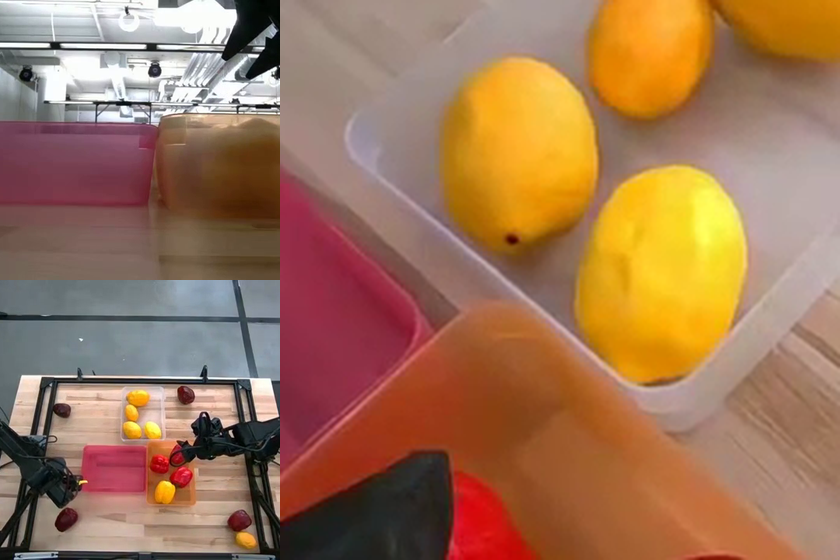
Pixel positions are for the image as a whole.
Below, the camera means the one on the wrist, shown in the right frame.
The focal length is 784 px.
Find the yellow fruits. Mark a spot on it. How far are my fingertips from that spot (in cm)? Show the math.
Where the fingertips would meet: pixel (745, 485), depth ≈ 10.9 cm
Yellow fruits: pixel (662, 271), depth ≈ 27.8 cm
Ahead = object depth - fingertip depth = 27.8 - 10.9 = 16.9 cm
Right of the fingertips ≈ -1.3 cm
Down from the fingertips ≈ -4.7 cm
Straight-line distance = √(ahead² + right² + down²) = √(16.9² + (-1.3)² + (-4.7)²) = 17.6 cm
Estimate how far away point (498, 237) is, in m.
0.315
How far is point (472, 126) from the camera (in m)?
0.308
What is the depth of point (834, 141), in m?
0.370
